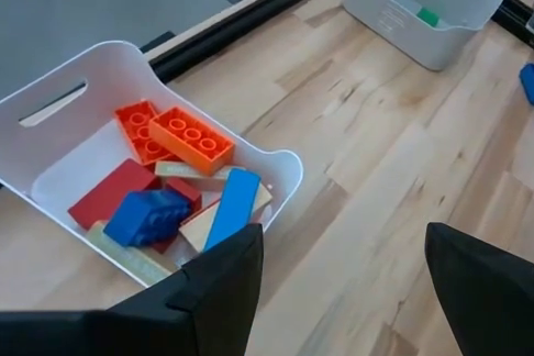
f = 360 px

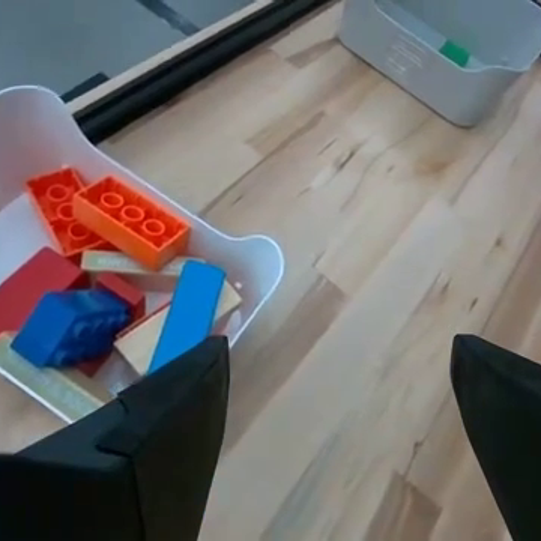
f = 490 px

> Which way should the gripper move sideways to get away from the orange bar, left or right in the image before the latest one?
right
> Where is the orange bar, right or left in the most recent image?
left
